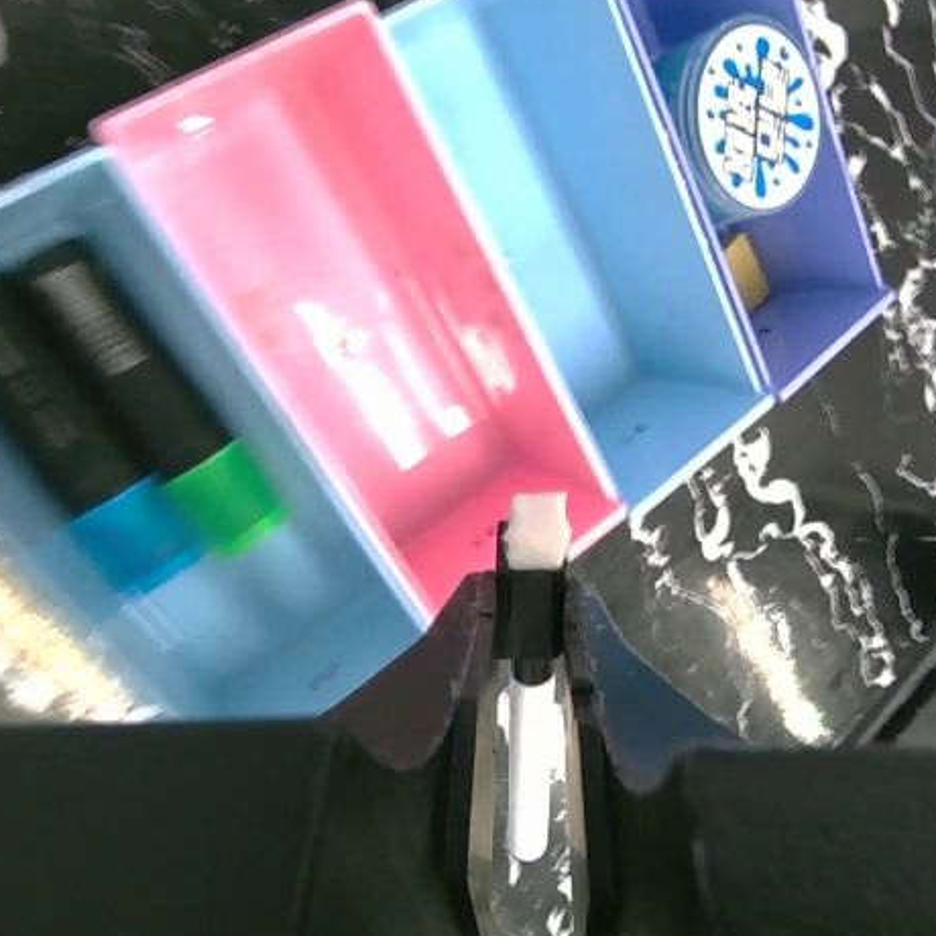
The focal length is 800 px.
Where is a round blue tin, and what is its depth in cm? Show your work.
Location: (737, 84)
Opposite edges: (716, 29), (787, 205)
Size in pixels = √((787 - 716)² + (205 - 29)²) = 190 px
Real size ≈ 6.2 cm
Distance from the camera = focal length · real size / size in pixels = 800 · 6.2 / 190 = 26.1 cm
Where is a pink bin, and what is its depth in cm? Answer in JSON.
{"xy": [285, 165], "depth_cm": 26.0}
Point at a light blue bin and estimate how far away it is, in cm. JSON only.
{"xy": [277, 629], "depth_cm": 29.0}
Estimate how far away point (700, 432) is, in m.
0.291
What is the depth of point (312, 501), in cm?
27.8
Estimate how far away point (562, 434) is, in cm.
26.6
